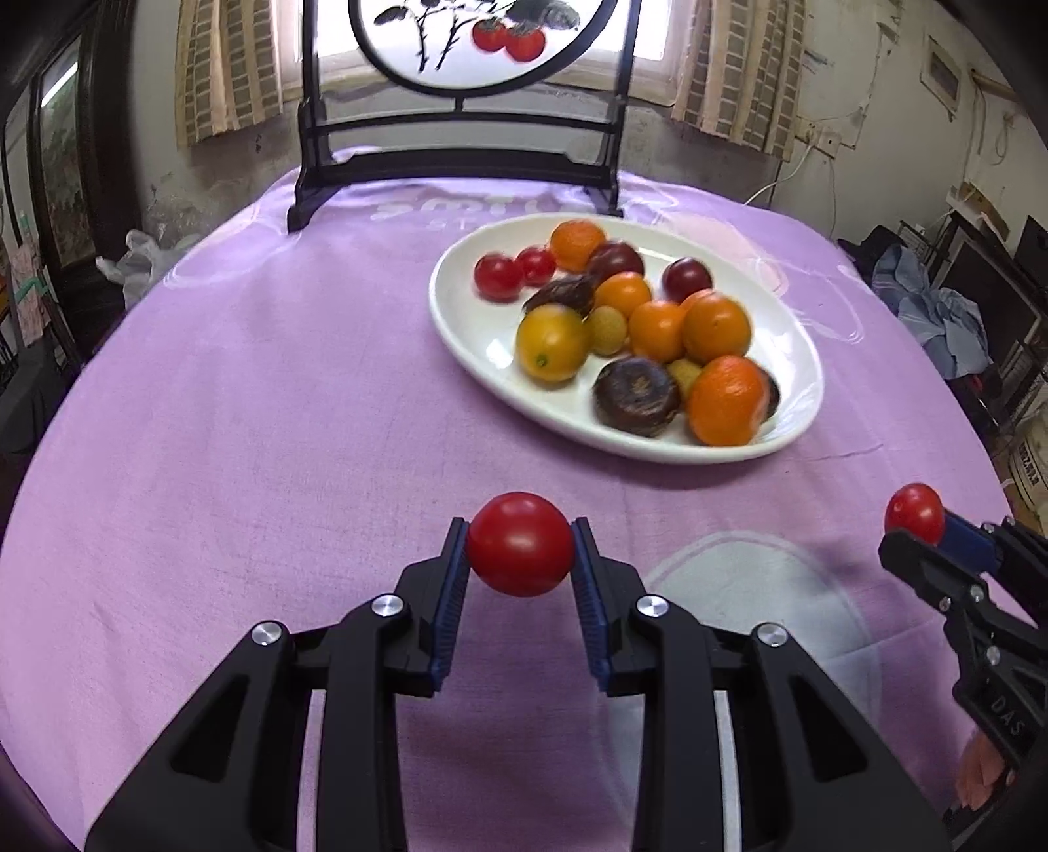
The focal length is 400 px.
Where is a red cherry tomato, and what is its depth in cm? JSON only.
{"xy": [521, 544], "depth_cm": 10.3}
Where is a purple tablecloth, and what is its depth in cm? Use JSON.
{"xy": [262, 407], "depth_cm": 18.7}
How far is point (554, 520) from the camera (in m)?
0.109
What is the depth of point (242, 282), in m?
0.260
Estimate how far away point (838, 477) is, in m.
0.193
